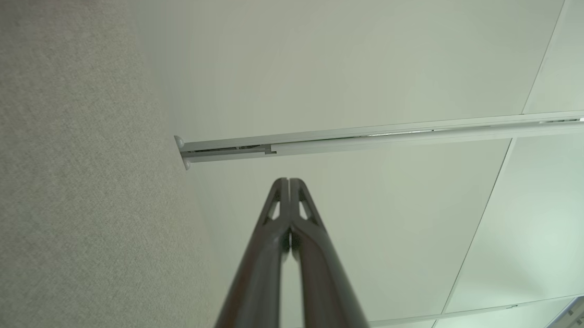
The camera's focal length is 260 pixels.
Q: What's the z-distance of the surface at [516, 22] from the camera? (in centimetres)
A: It's roughly 61.8 centimeters from the lens.
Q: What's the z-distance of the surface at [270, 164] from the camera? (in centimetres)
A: It's roughly 78.8 centimeters from the lens.
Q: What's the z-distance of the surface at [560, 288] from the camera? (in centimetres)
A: It's roughly 116.7 centimeters from the lens.
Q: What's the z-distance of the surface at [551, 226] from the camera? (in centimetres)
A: It's roughly 100.0 centimeters from the lens.
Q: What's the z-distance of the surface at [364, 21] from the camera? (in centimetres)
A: It's roughly 60.3 centimeters from the lens.
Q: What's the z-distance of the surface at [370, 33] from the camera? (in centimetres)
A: It's roughly 61.7 centimeters from the lens.
